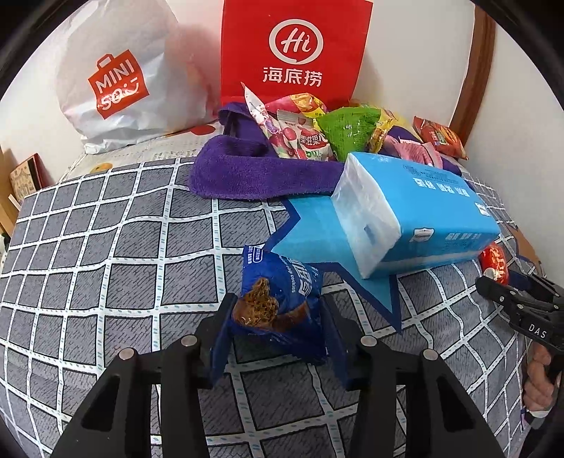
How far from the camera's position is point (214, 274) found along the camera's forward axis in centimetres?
13.3

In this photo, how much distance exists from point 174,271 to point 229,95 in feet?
0.974

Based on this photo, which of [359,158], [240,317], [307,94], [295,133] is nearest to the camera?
[240,317]

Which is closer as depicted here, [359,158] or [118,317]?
[118,317]

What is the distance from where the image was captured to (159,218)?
15.6 centimetres

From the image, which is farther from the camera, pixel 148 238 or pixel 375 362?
pixel 148 238

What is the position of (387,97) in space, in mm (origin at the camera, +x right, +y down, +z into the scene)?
(273, -367, 395)

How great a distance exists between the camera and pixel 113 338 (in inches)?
3.70

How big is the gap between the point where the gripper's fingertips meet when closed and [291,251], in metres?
0.038

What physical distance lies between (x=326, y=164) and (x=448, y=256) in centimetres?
13.2

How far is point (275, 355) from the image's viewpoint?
10.3cm

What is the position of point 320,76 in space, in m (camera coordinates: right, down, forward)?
(0.069, -0.272, 0.268)

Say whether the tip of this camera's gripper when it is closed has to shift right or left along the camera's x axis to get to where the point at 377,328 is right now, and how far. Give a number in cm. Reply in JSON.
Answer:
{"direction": "right", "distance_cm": 6.3}

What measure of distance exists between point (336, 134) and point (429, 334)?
0.198m

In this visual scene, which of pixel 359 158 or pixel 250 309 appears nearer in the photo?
pixel 250 309

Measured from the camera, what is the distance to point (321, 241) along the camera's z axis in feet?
0.527

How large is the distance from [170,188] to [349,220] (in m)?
0.158

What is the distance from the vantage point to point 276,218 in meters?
0.170

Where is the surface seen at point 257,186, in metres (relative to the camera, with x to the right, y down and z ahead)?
(-0.016, -0.046, 0.168)

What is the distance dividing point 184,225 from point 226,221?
0.112ft

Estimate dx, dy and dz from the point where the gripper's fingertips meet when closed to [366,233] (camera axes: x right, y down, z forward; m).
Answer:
(0.060, -0.043, 0.006)

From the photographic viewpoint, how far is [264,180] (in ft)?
0.542

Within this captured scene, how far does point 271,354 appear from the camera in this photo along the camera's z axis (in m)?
0.104

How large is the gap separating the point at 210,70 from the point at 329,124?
25.1cm

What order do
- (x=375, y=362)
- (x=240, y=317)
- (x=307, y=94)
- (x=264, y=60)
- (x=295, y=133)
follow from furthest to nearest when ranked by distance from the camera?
(x=264, y=60) > (x=307, y=94) > (x=295, y=133) > (x=240, y=317) > (x=375, y=362)

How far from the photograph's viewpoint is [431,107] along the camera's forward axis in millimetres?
412

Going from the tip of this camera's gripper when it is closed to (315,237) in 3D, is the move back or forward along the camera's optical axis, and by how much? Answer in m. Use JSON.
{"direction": "forward", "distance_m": 0.032}
